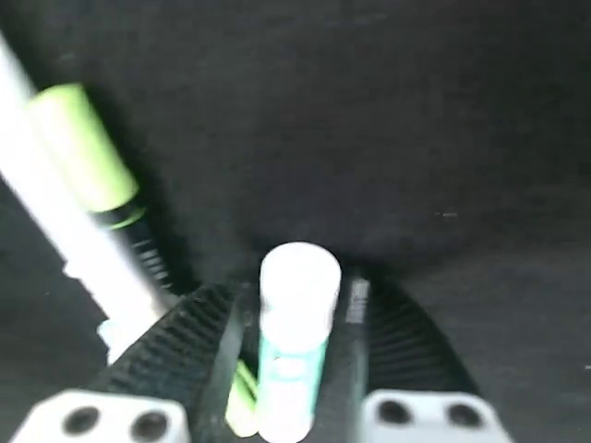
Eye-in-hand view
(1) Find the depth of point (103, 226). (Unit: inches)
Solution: 3.8 inches
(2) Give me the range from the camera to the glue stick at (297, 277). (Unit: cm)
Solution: 10.4 centimetres
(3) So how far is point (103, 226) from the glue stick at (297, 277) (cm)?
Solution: 4.7 centimetres
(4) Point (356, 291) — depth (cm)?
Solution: 11.3 centimetres
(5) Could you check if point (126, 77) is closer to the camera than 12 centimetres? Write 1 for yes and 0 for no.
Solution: 1
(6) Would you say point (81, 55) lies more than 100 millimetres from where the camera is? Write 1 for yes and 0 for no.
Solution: 0
